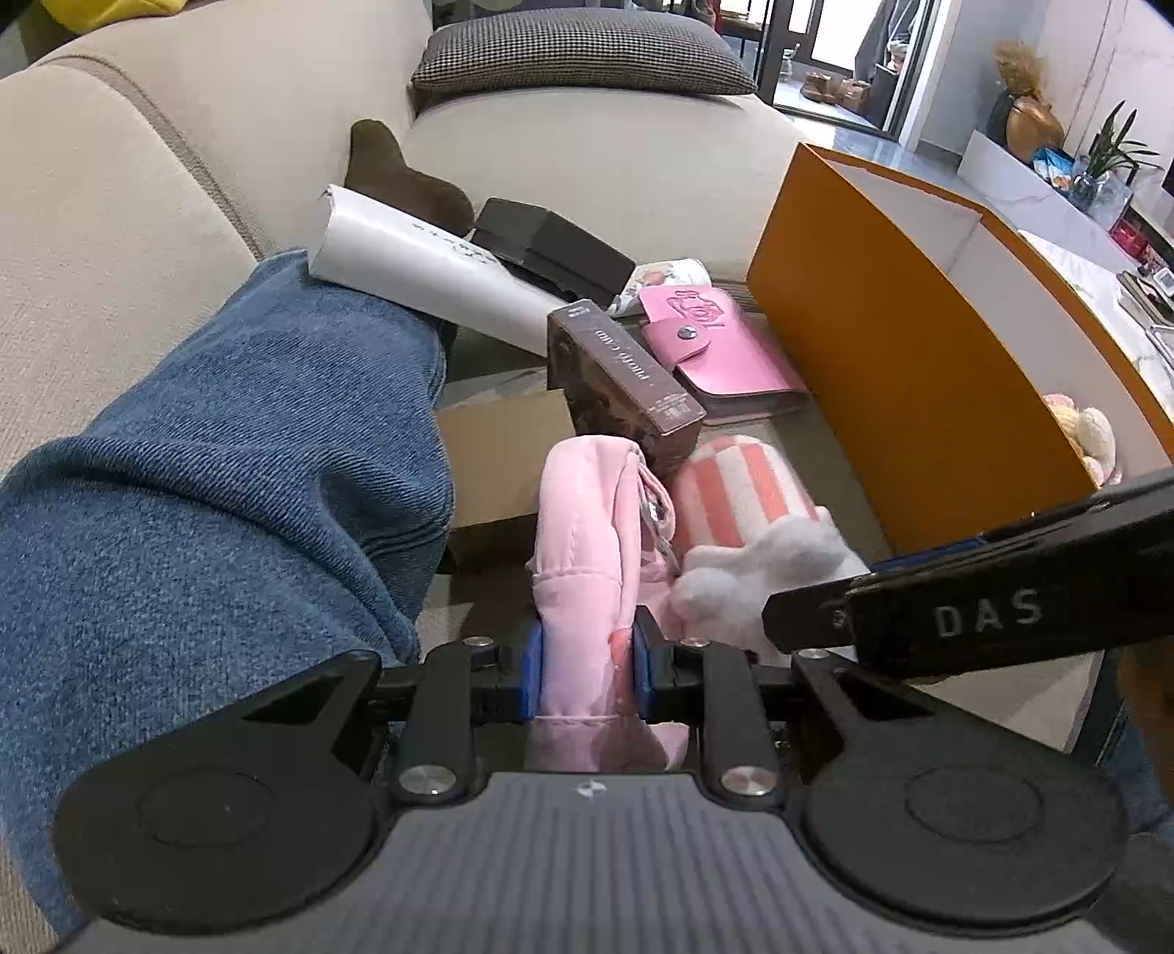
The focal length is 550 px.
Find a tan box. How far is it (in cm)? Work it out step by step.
Pixel: (499, 445)
Endpoints: (502, 398), (518, 563)
Apparent size = √((518 − 502)² + (563 − 398)²) = 166 px
True size ≈ 7.1 cm
Depth = focal length × true size ÷ apparent size = 550 × 7.1 ÷ 166 = 23.5 cm
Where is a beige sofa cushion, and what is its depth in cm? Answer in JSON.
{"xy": [666, 177], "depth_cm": 49.2}
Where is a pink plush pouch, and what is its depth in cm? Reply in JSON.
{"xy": [596, 564], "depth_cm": 14.7}
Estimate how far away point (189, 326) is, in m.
0.22
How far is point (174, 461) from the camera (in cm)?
9.7
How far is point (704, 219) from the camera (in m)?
0.44
